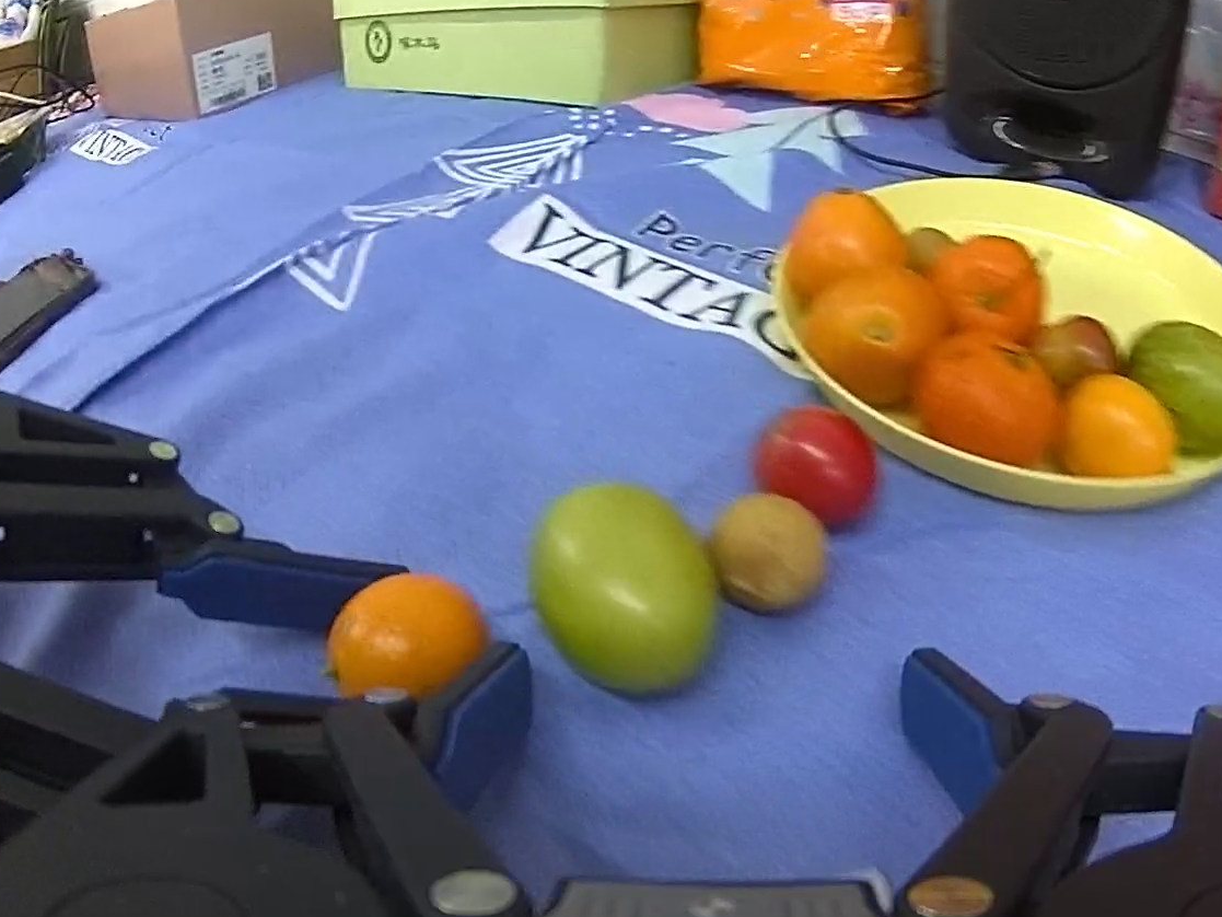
quick one: does the orange snack bag at <813, 3> move right or left to get to the yellow plate at <1112, 265>?
Right
Toward the green fruit at <625, 596>: does the yellow plate at <1112, 265> go closer to the camera or farther from the camera?
Closer
From the camera's point of view, does the orange snack bag at <813, 3> need to move closer or farther to get to the green fruit at <625, 596>?
Closer
If the fingers spread to 50 millimeters, is the green fruit at <625, 596> narrow enough for them? True or false?
True
